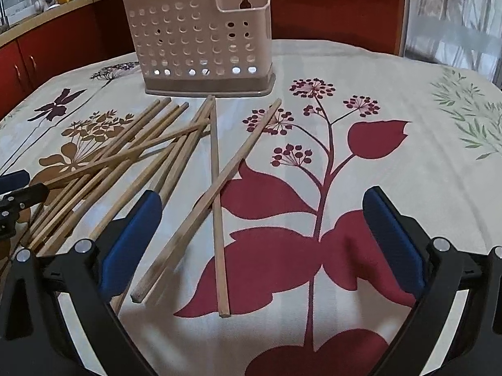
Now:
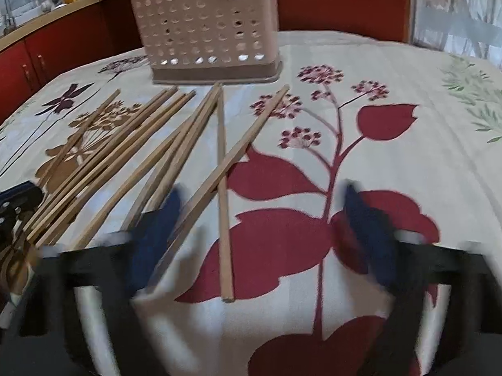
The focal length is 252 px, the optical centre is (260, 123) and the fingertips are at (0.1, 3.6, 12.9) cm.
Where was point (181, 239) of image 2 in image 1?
[177, 256]
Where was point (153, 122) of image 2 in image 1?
[147, 135]
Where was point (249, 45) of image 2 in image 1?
[243, 58]
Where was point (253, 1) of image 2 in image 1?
[248, 15]
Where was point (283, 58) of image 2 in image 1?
[276, 70]
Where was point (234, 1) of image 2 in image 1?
[228, 14]
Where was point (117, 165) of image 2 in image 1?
[112, 179]
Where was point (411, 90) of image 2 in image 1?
[402, 105]
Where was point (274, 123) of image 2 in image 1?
[266, 140]
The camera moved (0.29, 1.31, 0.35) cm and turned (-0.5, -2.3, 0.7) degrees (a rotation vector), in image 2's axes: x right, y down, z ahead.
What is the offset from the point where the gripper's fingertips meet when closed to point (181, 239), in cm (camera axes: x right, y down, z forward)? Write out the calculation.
Same point in image 1: (177, 256)
Lens distortion: too large to triangulate
Depth by eye ≈ 14.0 cm
Right of the camera ≈ -5.0 cm
Down from the camera ≈ 7.3 cm
From the fingertips = (right, down, depth) - fingertips = (-5.0, 7.3, 14.0) - (0.1, 3.6, 12.9) = (-5.1, 3.7, 1.1) cm
Between the fingers? no
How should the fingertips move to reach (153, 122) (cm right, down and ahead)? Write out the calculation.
Same point in image 1: (147, 135)
Lens distortion: too large to triangulate
Depth by eye ≈ 25.1 cm
Right of the camera ≈ -11.4 cm
Down from the camera ≈ -0.1 cm
From the fingertips = (right, down, depth) - fingertips = (-11.4, -0.1, 25.1) - (0.1, 3.6, 12.9) = (-11.5, -3.7, 12.2) cm
Between the fingers? no
